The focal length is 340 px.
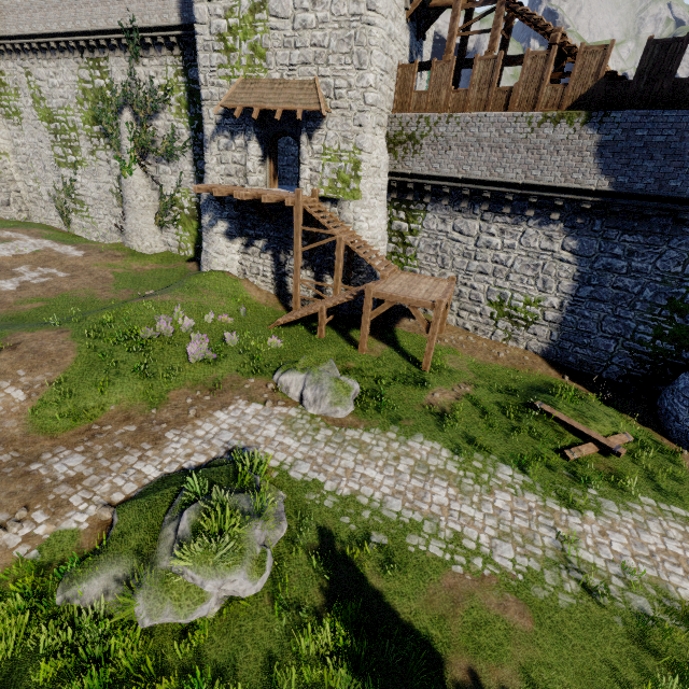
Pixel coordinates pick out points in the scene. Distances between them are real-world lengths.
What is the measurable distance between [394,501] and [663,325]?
13188 mm

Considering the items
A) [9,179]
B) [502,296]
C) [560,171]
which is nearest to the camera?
[560,171]

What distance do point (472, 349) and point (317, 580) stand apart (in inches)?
516

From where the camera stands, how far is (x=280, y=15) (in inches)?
607

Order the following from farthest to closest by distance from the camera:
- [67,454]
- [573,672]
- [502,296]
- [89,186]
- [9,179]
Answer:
[9,179] > [89,186] > [502,296] > [67,454] > [573,672]

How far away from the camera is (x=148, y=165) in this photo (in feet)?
82.5

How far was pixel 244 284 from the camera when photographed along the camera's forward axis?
20.8 meters

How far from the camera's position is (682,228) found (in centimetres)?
1248

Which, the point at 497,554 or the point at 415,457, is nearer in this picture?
the point at 497,554

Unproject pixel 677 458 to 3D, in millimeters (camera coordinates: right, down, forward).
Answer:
(11092, 3781, 11469)

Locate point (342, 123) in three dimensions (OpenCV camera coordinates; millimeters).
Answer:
(-76, -10365, 16141)

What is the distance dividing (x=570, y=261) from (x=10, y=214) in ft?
144

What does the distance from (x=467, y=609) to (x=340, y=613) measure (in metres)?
2.62

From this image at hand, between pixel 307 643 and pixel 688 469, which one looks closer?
pixel 307 643

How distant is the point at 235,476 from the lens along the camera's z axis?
8.58 meters

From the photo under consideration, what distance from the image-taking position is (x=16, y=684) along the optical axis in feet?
17.3

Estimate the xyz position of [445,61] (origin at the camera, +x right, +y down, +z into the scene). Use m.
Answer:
(4.57, -12.83, 15.64)

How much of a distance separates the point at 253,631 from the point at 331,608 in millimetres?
1486

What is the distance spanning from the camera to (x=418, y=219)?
18.6m

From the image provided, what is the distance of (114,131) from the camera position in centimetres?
2516

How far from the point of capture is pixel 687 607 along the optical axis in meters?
7.32

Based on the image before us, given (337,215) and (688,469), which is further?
(337,215)

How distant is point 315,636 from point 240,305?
16165 millimetres
